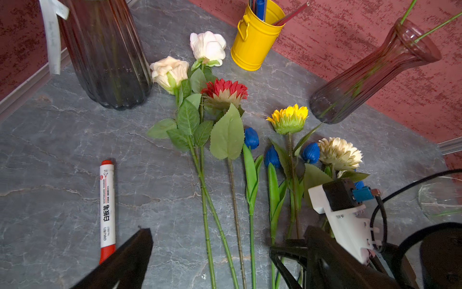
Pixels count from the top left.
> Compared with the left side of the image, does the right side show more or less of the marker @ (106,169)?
Less
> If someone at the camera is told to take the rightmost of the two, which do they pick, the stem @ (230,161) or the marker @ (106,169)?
The stem
